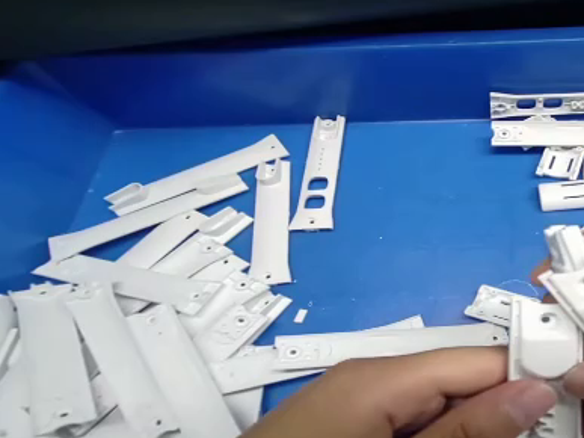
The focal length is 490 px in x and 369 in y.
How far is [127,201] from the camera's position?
0.362 metres

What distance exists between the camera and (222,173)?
0.350 m

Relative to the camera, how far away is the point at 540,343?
11.1 centimetres

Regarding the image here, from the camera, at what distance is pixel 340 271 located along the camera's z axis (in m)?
0.286

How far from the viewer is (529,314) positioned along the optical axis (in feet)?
0.372

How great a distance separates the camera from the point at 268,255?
1.005 feet

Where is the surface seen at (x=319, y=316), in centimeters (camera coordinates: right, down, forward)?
(1.4, 6.8, 27.5)

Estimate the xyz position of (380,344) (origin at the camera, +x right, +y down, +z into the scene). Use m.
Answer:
(0.038, 0.077, 0.230)

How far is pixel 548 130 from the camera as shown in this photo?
0.892 ft

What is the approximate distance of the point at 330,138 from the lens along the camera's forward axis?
0.342 metres

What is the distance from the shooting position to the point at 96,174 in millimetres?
396
